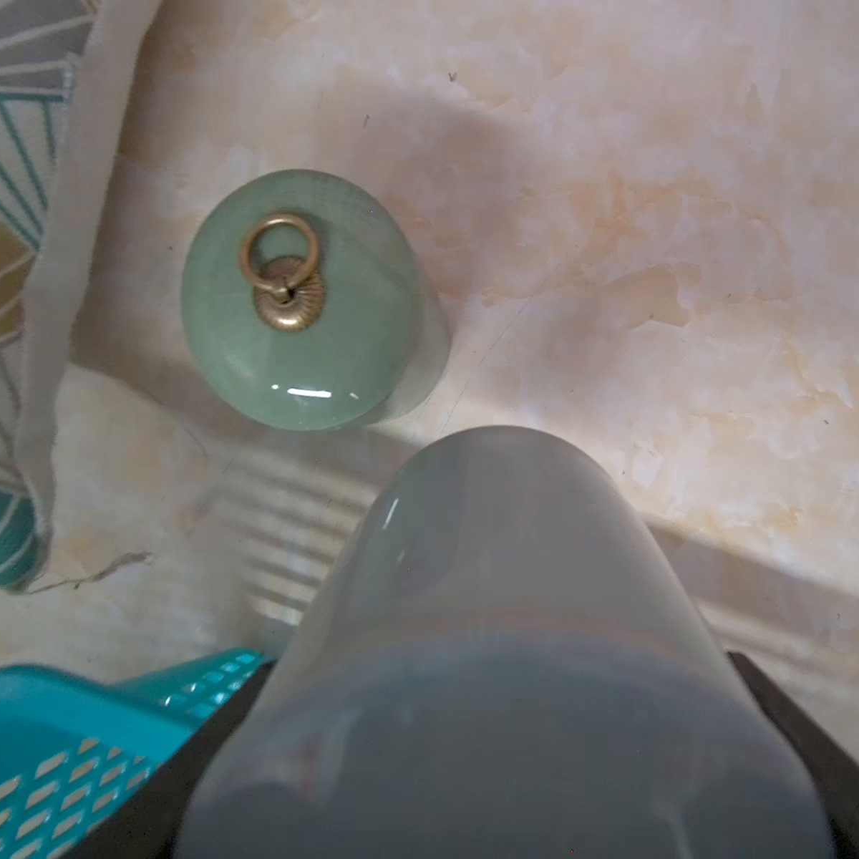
Q: With the gripper camera view in mind, would the green canister seen at (314, 323) be narrower than 3 centimetres? Yes or no?
A: no
Q: From the camera's view, to reach the green canister seen at (314, 323), which way must the turquoise basket seen at (37, 746) travel horizontally?
A: right
Q: To bring the green canister seen at (314, 323) over to the turquoise basket seen at (37, 746), does the robot need to move it down or up in the image?
A: down
